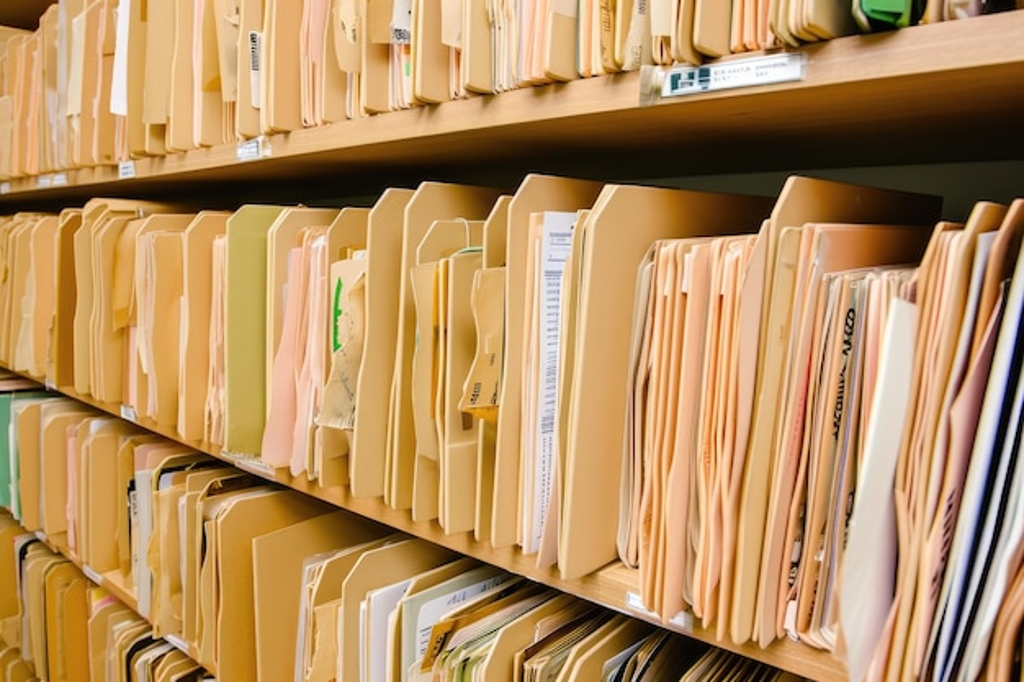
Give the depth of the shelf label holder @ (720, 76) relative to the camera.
Approximately 27.1 in
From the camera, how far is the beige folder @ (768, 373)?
Approximately 27.0 in
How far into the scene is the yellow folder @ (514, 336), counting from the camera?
Approximately 31.9 in
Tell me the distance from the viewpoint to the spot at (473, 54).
Approximately 32.0 in
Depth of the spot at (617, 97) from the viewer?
Approximately 29.3 in
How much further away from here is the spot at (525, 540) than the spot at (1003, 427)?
Approximately 8.0 in
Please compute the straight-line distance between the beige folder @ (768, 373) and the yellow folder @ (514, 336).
Approximately 7.8 in
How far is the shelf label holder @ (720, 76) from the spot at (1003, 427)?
Approximately 10.2 in
